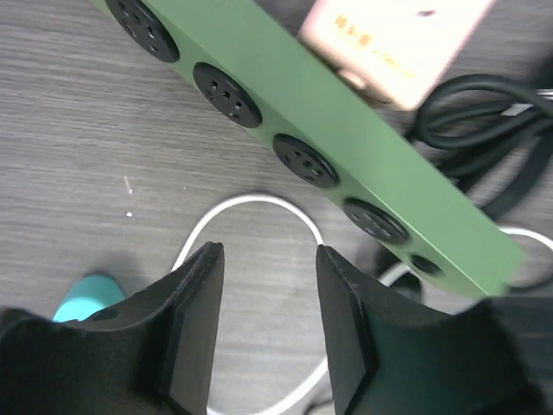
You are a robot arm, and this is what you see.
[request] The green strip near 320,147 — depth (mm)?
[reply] The camera sees the green strip near 320,147 at a depth of 134 mm.
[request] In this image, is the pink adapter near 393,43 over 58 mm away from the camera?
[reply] yes
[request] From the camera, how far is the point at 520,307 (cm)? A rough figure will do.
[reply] In this image, the depth of the point at 520,307 is roughly 3 cm.
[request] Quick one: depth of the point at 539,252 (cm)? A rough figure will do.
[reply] The estimated depth of the point at 539,252 from the camera is 22 cm.
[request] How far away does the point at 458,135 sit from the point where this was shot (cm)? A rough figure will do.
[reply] The range from the camera to the point at 458,135 is 19 cm.
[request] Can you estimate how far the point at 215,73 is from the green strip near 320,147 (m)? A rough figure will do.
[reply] The vector from the green strip near 320,147 to the point at 215,73 has a length of 0.05 m.
